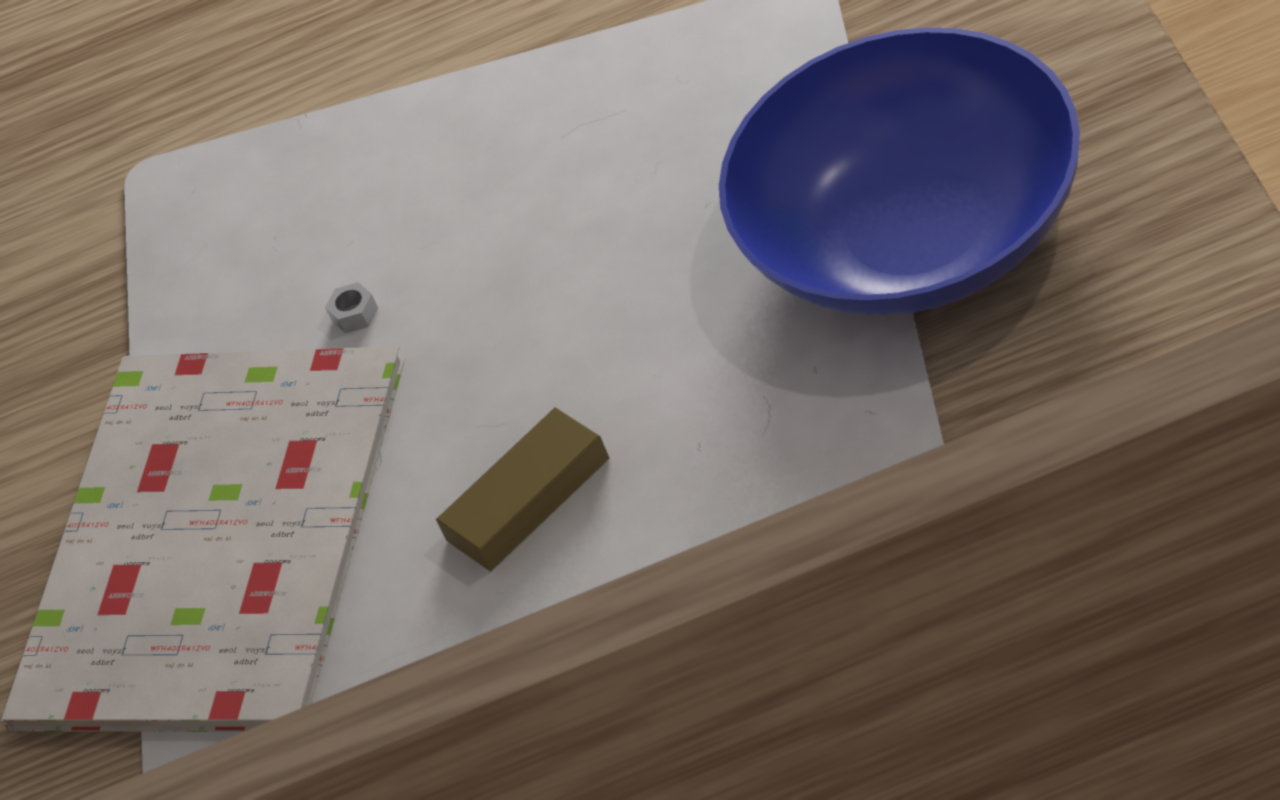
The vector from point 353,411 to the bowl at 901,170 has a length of 0.9 feet.
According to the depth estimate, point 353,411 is 5.0 feet from the camera.
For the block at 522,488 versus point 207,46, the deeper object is point 207,46.
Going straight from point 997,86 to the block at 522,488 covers 0.9 feet.
